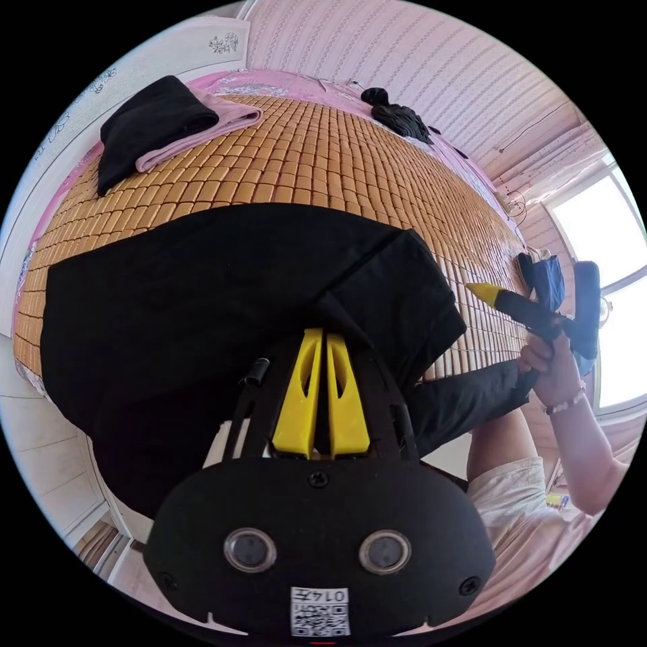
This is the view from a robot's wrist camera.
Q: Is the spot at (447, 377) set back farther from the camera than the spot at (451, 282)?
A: no
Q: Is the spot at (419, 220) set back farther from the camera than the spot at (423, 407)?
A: yes
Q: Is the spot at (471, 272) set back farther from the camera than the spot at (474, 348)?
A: yes
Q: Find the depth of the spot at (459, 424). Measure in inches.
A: 8.6
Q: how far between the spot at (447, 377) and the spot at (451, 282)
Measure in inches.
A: 6.2
